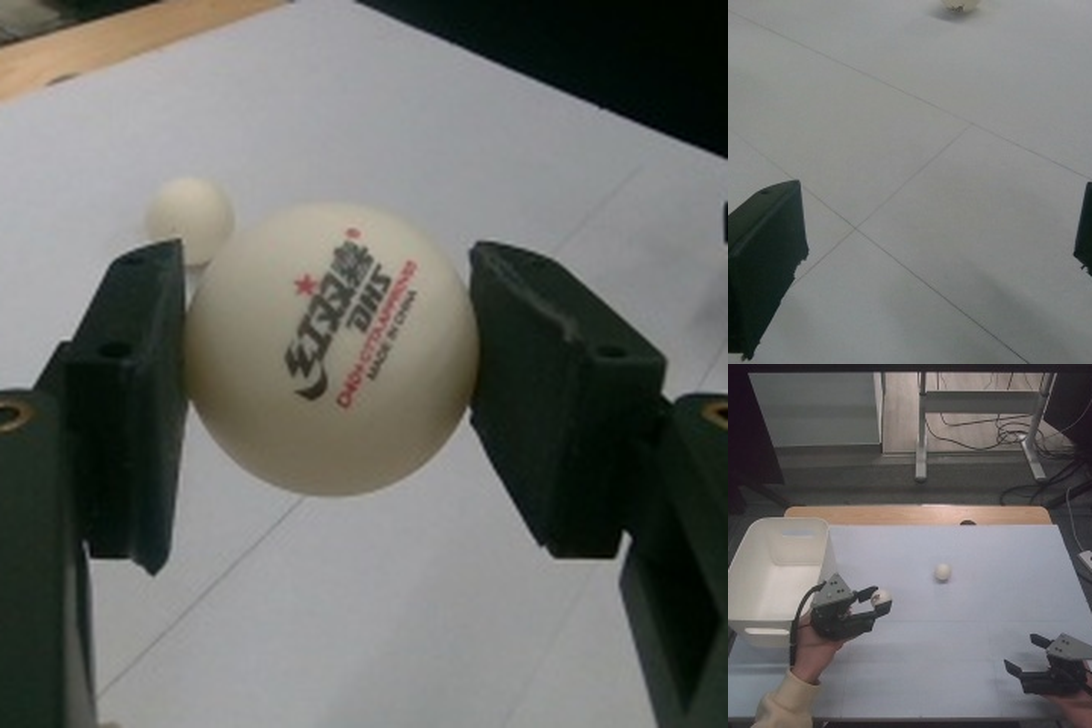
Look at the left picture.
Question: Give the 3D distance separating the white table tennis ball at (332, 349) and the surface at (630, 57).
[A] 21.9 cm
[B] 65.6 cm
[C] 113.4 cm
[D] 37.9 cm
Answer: C

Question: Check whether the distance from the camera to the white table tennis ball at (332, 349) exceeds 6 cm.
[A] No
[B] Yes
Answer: B

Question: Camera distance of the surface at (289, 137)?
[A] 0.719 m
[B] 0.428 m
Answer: B

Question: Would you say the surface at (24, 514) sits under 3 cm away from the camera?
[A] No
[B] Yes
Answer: A

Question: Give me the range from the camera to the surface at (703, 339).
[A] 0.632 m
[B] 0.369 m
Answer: B

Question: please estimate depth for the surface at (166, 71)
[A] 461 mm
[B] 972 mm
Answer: A

